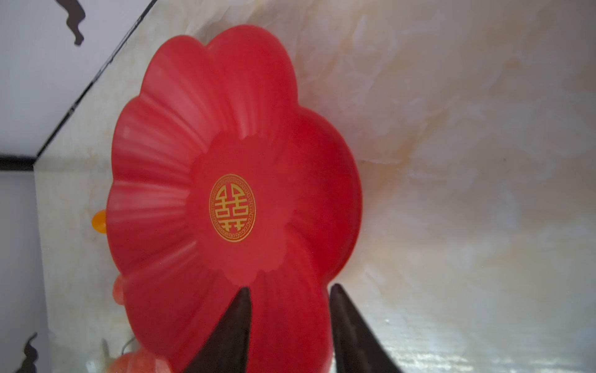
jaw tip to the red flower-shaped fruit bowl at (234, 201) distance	10.7 centimeters
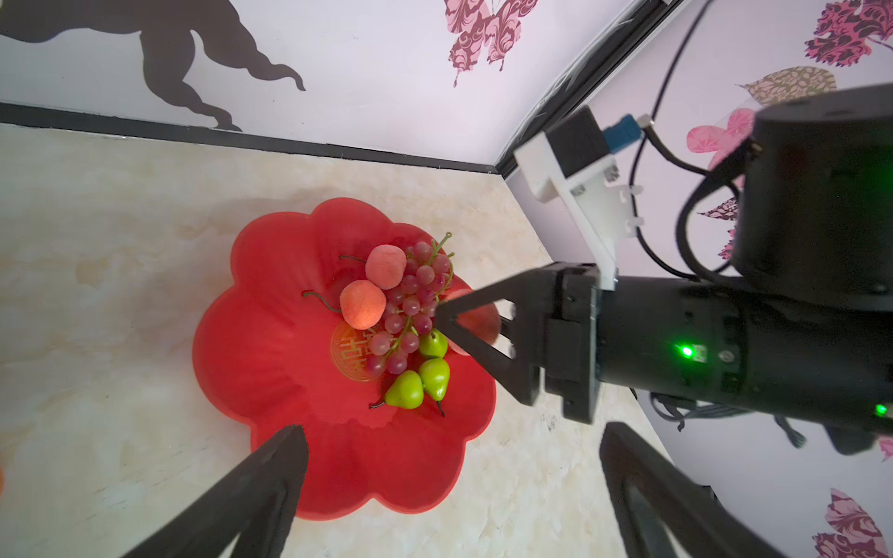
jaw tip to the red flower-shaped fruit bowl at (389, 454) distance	19.6 centimeters
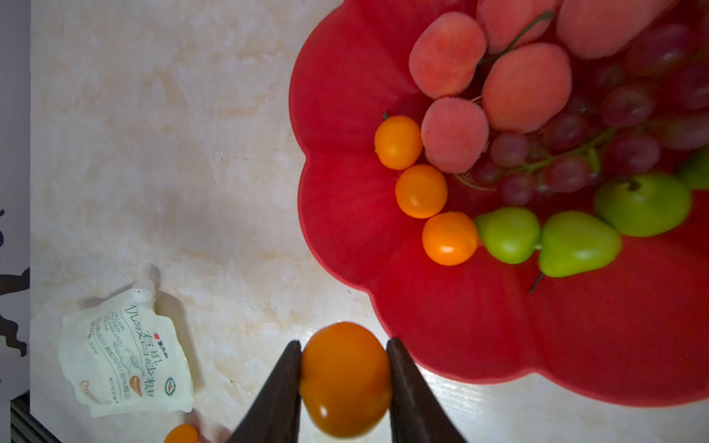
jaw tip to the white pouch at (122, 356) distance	37.2 centimeters
